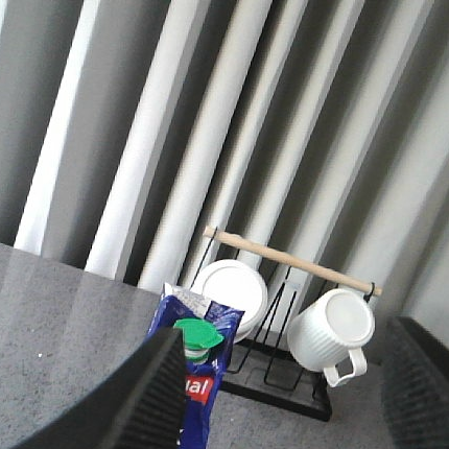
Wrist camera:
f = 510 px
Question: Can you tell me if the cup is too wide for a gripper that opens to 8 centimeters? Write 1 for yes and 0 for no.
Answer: 1

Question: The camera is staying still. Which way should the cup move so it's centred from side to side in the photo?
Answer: Left

